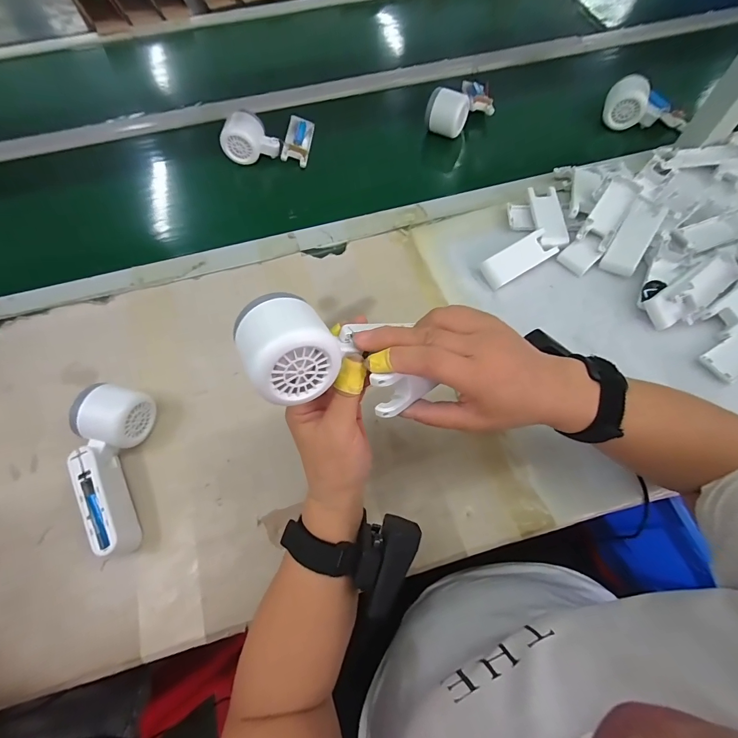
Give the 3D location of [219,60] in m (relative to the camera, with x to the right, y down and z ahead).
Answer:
(-0.357, -0.739, 0.887)

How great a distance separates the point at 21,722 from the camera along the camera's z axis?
402 millimetres

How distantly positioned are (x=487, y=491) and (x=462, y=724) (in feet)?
0.602

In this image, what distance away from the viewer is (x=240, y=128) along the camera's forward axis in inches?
21.73

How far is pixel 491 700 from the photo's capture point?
0.239 meters

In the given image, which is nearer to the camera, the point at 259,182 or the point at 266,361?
the point at 266,361

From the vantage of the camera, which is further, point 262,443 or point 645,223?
point 645,223

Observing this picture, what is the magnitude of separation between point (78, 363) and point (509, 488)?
20.05 inches

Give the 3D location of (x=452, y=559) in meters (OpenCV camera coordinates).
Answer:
(0.078, 0.179, 0.348)

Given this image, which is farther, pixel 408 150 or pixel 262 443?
pixel 408 150

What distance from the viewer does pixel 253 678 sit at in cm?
28.0

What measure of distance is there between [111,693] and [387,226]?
27.56 inches

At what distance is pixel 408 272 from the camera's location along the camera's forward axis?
48.4 centimetres

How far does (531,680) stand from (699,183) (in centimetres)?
61.9

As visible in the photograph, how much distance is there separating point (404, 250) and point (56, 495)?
0.480 meters

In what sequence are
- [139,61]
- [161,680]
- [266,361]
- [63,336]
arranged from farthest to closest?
[139,61], [161,680], [63,336], [266,361]

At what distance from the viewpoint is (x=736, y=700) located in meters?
0.182

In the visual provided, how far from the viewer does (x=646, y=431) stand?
306 mm

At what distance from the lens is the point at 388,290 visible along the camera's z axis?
0.476m

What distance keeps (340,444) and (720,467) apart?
11.33 inches

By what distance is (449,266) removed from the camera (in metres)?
0.482

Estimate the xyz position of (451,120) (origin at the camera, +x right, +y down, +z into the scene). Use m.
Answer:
(0.124, -0.372, 0.554)

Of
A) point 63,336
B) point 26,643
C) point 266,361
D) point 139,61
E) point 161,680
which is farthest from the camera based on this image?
point 139,61
